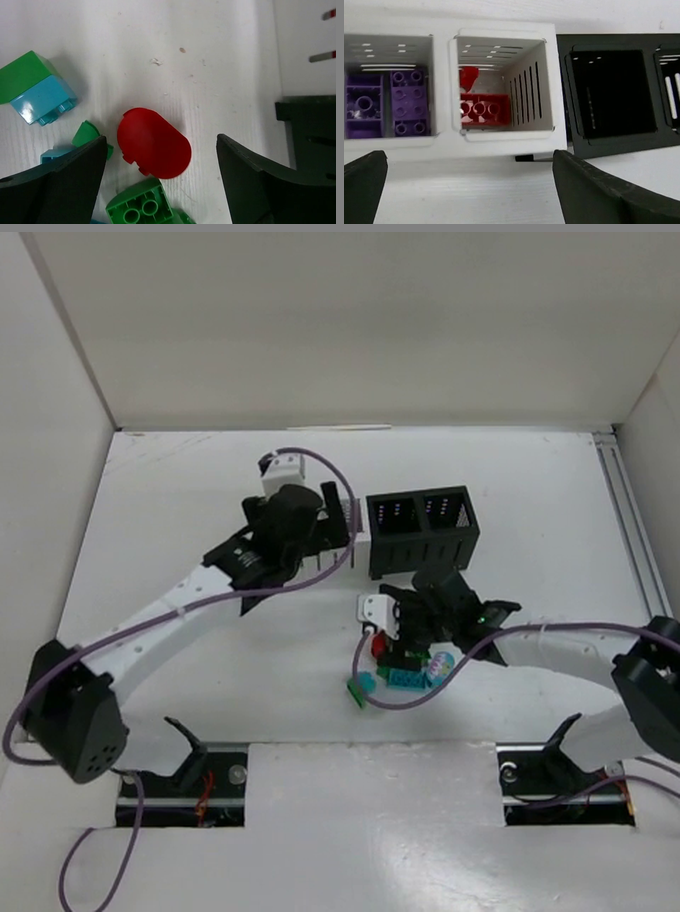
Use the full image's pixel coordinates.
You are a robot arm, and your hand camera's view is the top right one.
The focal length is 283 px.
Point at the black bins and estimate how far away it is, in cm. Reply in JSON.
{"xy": [621, 142], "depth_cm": 23.5}
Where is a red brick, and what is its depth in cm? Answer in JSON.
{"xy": [483, 109], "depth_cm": 30.7}
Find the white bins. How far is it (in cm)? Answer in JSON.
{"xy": [441, 146], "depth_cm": 20.0}
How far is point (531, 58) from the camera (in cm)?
25.4
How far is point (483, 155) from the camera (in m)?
0.21
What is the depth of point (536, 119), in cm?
25.1
